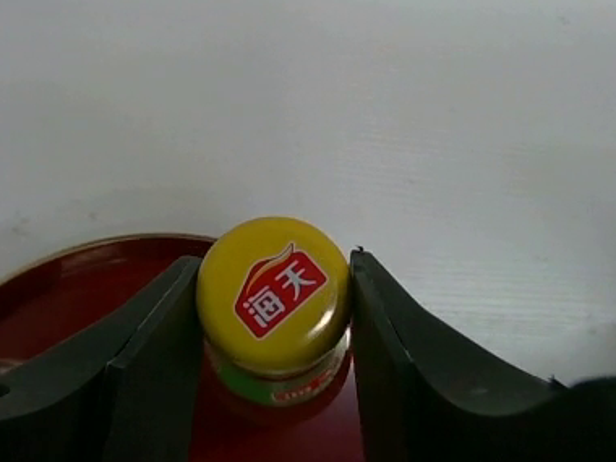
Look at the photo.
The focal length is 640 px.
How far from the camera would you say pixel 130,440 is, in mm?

Close to 82 millimeters.

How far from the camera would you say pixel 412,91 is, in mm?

Close to 416 millimeters.

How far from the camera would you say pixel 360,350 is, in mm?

Close to 119 millimeters.

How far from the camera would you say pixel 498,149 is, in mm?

Close to 409 millimeters.

